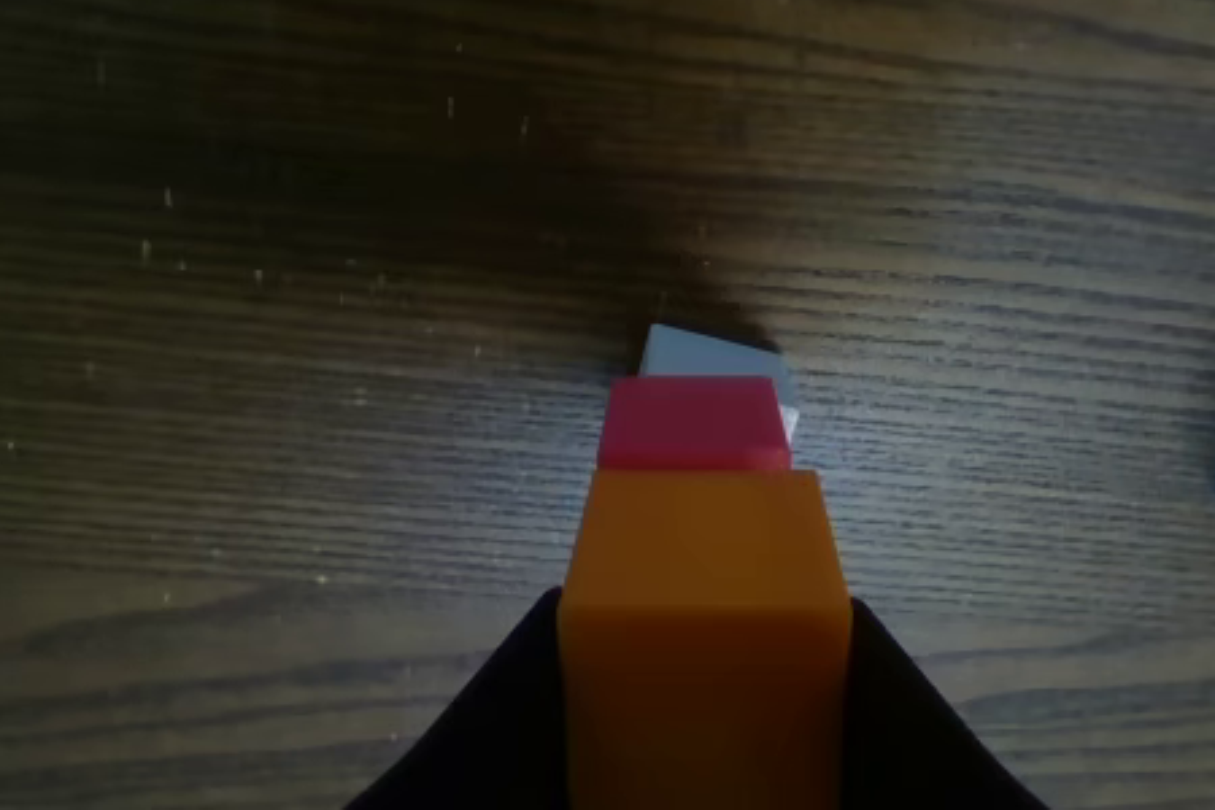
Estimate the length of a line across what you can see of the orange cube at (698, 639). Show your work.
Real size: about 2.6 cm
Endpoints: (560, 639), (849, 639)
Size in pixels = 849 - 560 = 289 px
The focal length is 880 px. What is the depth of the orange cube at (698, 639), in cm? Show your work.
Distance = focal length * real size / size in pixels = 880 * 2.6 / 289 = 7.9 cm
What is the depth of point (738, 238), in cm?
16.0
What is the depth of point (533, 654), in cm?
8.3
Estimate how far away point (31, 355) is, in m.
0.165
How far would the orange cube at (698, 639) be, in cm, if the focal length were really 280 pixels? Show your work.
Distance = focal length * real size / size in pixels = 280 * 2.6 / 289 = 2.5 cm
